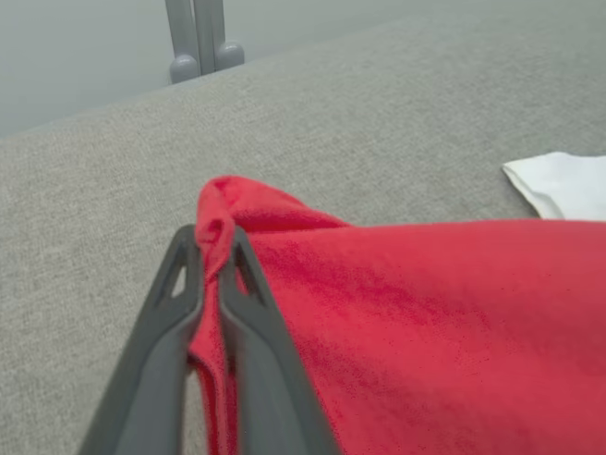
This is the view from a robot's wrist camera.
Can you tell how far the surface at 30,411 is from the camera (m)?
0.138

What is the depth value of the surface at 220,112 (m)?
0.268

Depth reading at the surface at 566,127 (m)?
0.257

